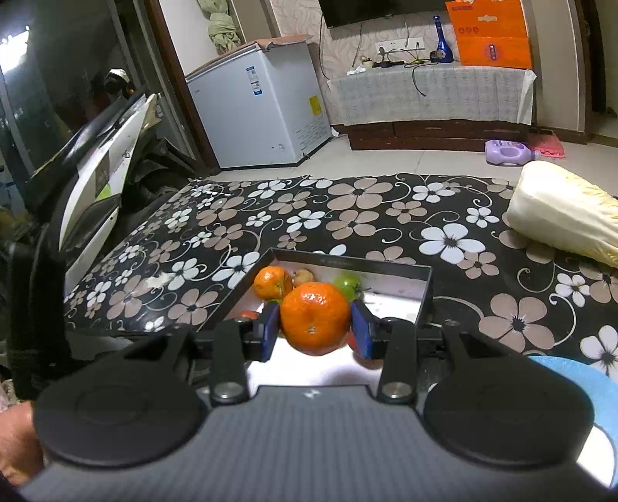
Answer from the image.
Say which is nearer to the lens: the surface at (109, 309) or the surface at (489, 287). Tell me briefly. Closer: the surface at (489, 287)
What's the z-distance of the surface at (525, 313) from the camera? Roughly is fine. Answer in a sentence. I'd say 20 cm.
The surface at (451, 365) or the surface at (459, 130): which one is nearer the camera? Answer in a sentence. The surface at (451, 365) is nearer the lens.
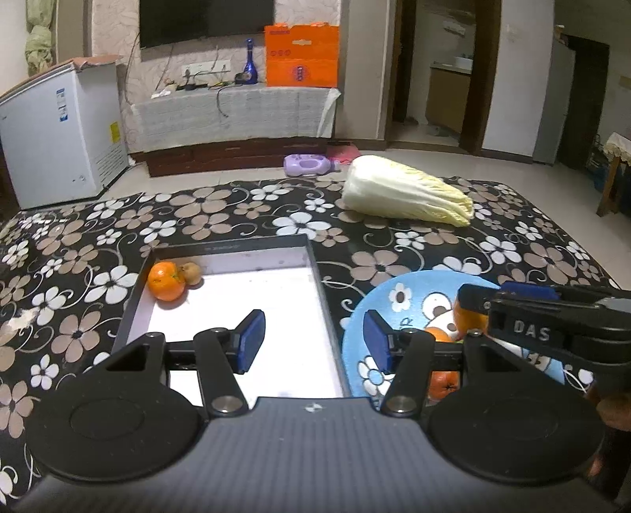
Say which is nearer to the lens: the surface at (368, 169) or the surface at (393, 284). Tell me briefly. Closer: the surface at (393, 284)
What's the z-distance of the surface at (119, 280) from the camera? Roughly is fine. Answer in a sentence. I'd say 30 cm.
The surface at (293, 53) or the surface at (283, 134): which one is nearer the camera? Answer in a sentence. The surface at (293, 53) is nearer the lens.
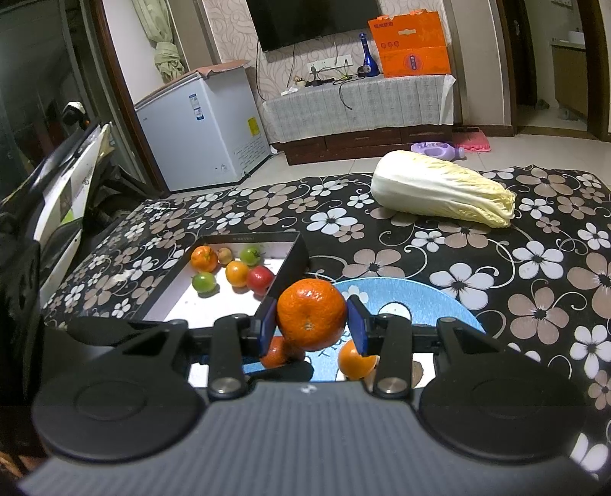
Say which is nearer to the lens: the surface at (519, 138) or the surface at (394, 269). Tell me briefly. Closer: the surface at (394, 269)
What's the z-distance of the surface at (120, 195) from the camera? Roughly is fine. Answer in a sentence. I'd say 131 cm.
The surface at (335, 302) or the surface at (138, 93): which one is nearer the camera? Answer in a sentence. The surface at (335, 302) is nearer the lens.
